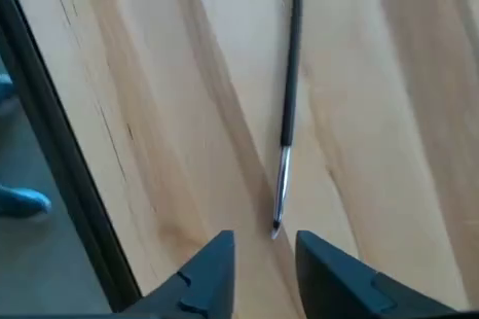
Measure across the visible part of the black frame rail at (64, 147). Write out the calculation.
Physical size ≈ 2.2 cm
Edges: (44, 157), (77, 142)
Size in pixels = √((77 − 44)² + (157 − 142)²) = 36 px
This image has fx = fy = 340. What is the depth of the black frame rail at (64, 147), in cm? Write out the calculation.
Distance = focal length × physical size / size in pixels = 340 × 2.2 / 36 = 20.8 cm
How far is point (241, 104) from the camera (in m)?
0.190
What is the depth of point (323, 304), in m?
0.082
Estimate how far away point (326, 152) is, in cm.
19.2
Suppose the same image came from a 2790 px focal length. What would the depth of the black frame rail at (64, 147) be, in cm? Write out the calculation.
Distance = focal length × physical size / size in pixels = 2790 × 2.2 / 36 = 170.5 cm
